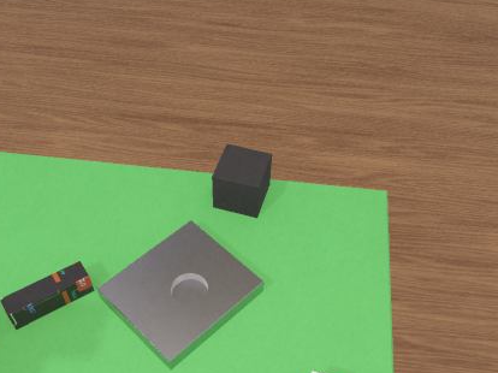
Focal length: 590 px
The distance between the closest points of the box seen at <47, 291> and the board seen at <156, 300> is 1 centimetre.
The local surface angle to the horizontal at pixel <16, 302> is 1 degree.
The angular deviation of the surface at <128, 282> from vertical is 90 degrees.
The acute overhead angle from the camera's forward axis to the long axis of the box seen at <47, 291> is 55 degrees.
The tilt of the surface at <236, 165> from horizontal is 0 degrees.
